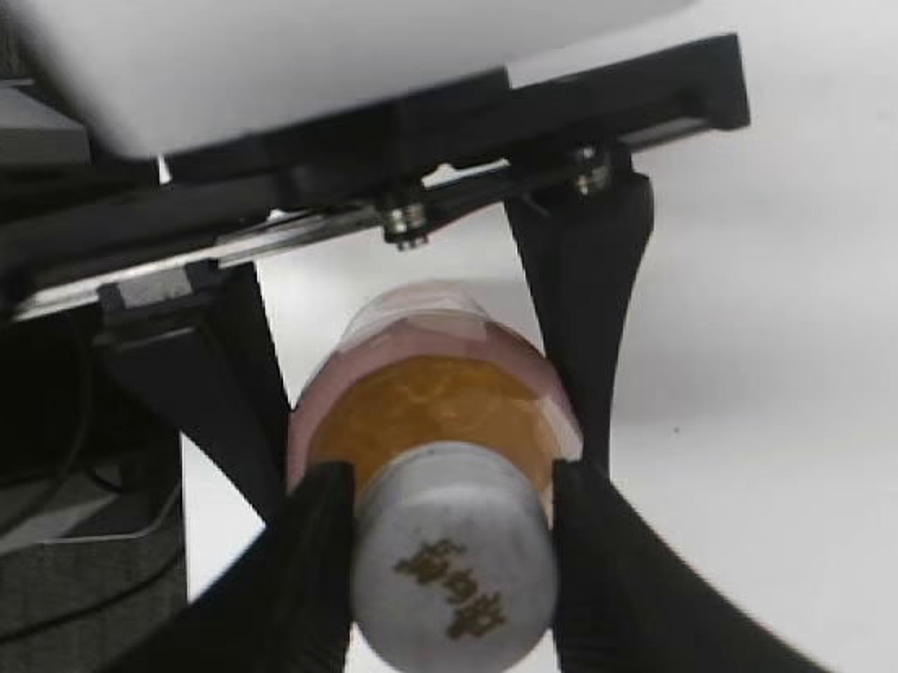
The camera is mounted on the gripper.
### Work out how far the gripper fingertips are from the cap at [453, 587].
About 0.6 in.

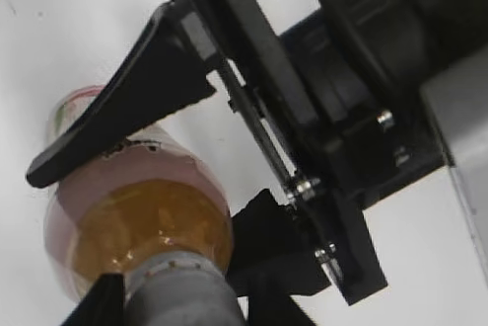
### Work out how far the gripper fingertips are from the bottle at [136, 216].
About 1.3 in.

